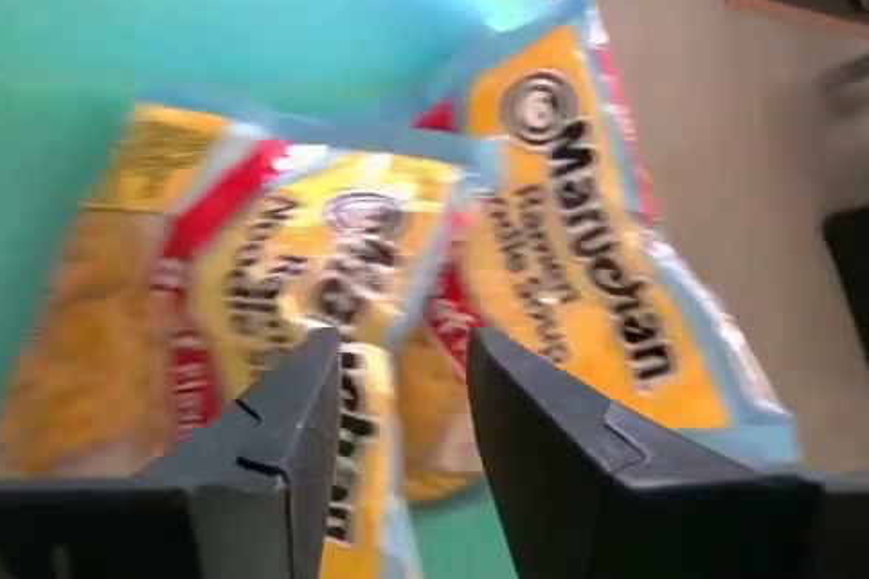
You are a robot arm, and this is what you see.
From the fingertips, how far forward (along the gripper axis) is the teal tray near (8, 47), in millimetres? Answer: 86 millimetres
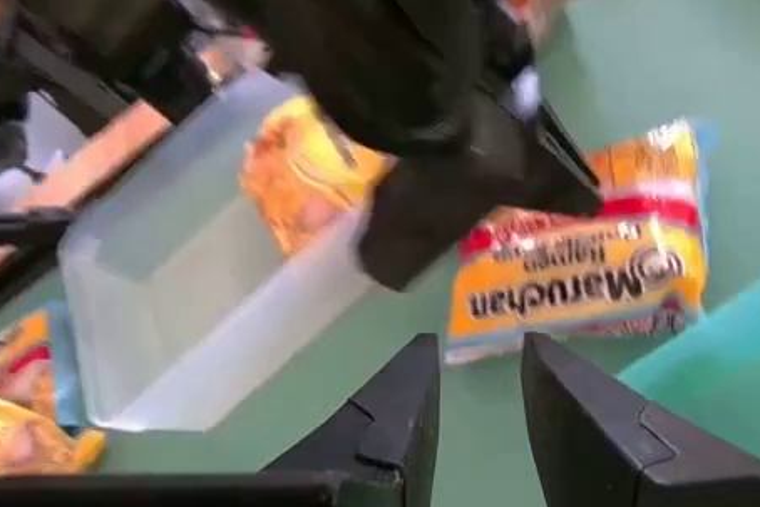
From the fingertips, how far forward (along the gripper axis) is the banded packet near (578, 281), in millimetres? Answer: 132 millimetres
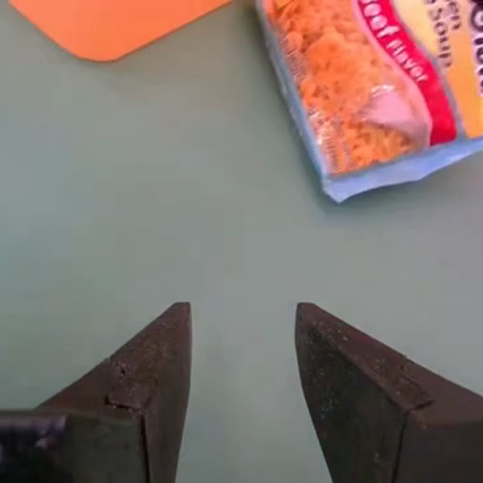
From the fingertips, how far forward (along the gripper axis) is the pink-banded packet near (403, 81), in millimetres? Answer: 115 millimetres
